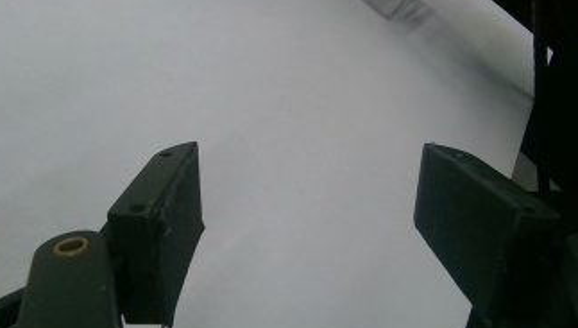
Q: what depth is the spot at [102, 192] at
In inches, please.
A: 6.5 inches.
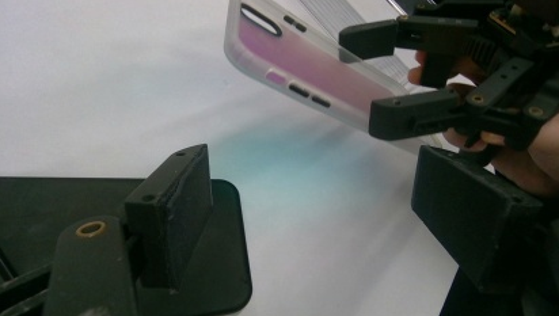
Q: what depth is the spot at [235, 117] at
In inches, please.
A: 9.0 inches.
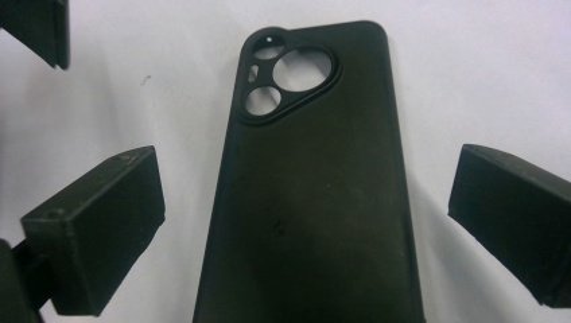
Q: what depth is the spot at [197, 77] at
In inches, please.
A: 6.8 inches.
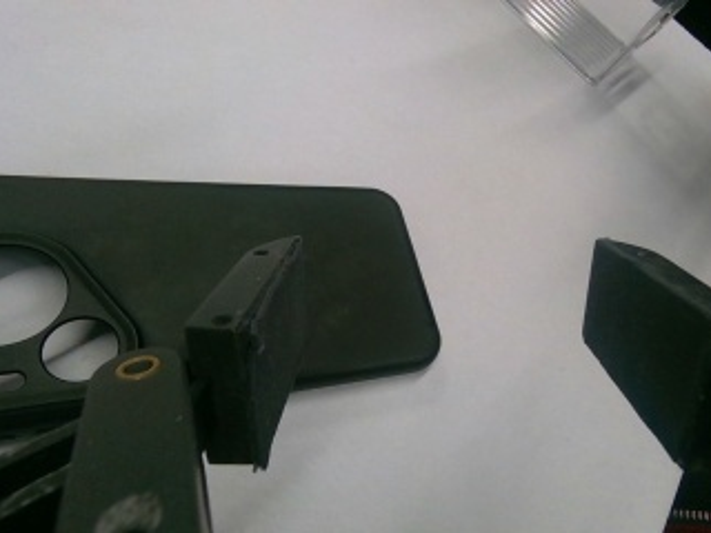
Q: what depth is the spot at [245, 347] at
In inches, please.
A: 2.8 inches.
